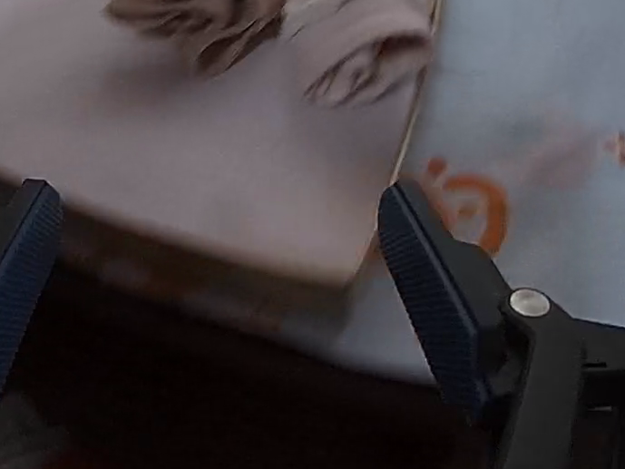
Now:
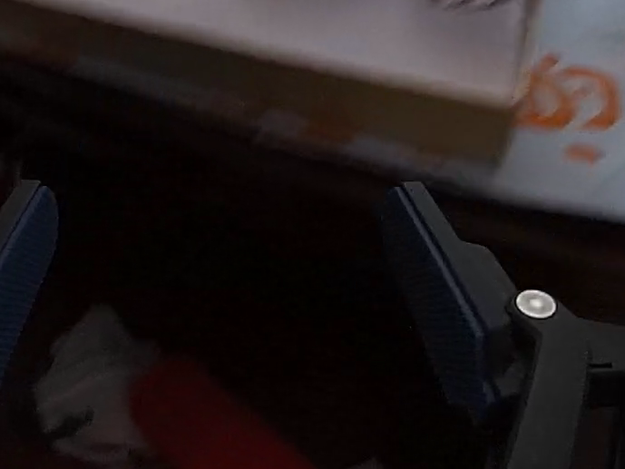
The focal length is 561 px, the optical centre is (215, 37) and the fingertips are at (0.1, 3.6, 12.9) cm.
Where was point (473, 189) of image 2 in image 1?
[312, 349]
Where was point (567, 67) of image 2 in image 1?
[452, 177]
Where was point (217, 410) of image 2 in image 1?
out of view
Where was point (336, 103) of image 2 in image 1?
[174, 258]
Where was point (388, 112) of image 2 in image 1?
[224, 270]
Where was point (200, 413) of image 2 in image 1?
out of view
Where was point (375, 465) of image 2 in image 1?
out of view
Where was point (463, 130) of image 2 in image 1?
[299, 294]
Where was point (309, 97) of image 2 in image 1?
[147, 249]
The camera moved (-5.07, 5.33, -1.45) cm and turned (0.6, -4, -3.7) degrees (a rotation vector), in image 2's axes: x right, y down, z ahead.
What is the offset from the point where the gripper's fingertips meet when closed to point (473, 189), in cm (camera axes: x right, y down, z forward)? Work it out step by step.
In image 1: (312, 349)
Lens distortion: too large to triangulate
Depth by eye ≈ 17.2 cm
Right of the camera ≈ 8.8 cm
Down from the camera ≈ 5.2 cm
From the fingertips = (right, down, depth) − fingertips = (8.8, 5.2, 17.2) − (0.1, 3.6, 12.9) = (8.7, 1.6, 4.3) cm
If I closed now, would that point be between the fingertips? no
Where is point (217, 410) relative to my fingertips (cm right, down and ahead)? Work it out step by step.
In image 1: out of view, so can't triangulate
Depth by eye ≈ 21.9 cm
Right of the camera ≈ 0.1 cm
Down from the camera ≈ 17.4 cm
From the fingertips = (right, down, depth) − fingertips = (0.1, 17.4, 21.9) − (0.1, 3.6, 12.9) = (0.0, 13.8, 9.0) cm
If I closed now, would that point be between the fingertips? no
